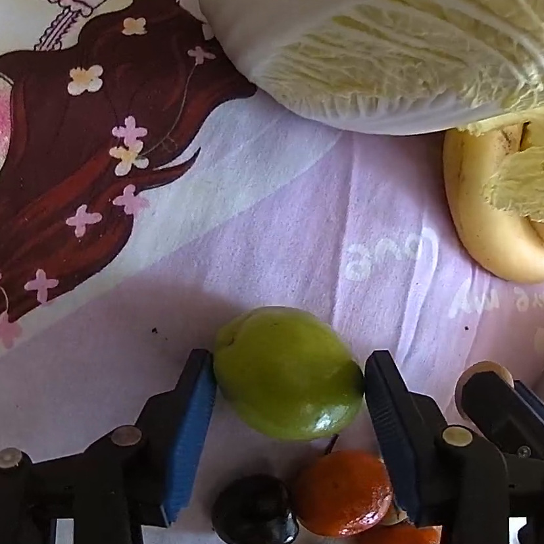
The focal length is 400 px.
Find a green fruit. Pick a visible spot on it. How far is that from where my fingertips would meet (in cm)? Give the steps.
Where the fingertips would meet: pixel (286, 362), depth ~ 13.1 cm
Green fruit: pixel (287, 373), depth ~ 10.7 cm
Ahead = object depth - fingertip depth = 10.7 - 13.1 = -2.4 cm
Right of the fingertips ~ 0.0 cm
Down from the fingertips ~ -0.3 cm
Distance = sqrt(ahead**2 + right**2 + down**2) = sqrt((-2.4)**2 + 0.0**2 + (-0.3)**2) = 2.4 cm
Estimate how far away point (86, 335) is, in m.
0.113
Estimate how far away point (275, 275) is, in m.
0.143
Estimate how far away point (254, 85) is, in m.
0.149
